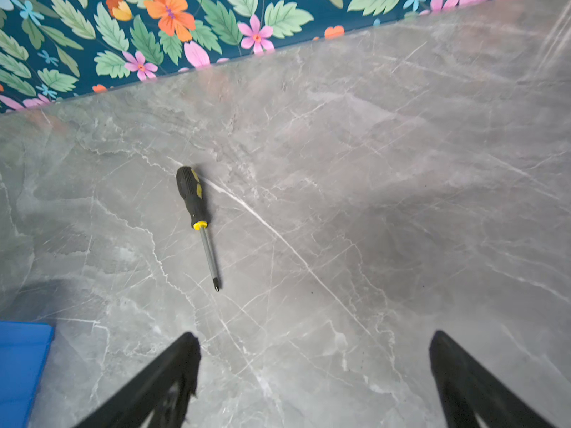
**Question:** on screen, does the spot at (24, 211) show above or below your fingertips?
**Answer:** above

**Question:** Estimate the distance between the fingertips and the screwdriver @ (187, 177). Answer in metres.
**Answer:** 0.262

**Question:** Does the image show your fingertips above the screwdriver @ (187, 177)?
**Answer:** no

